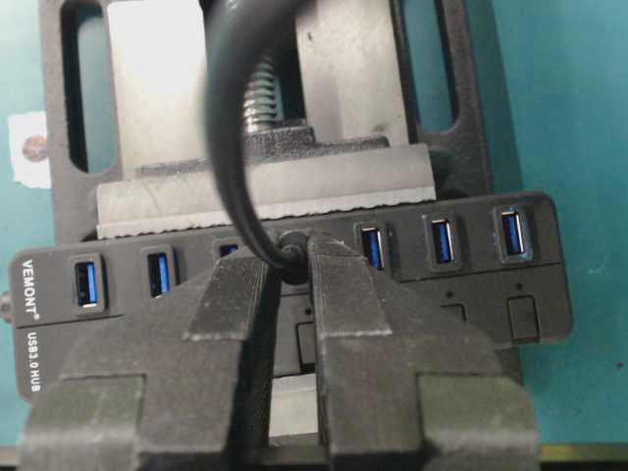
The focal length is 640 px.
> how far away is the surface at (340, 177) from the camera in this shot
~0.190 m
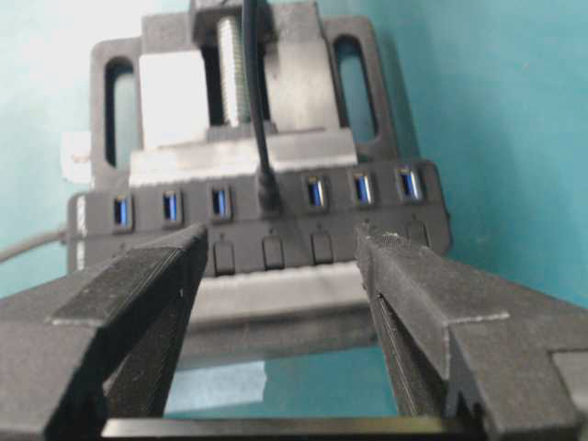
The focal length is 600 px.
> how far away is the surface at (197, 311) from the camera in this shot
~0.243 m
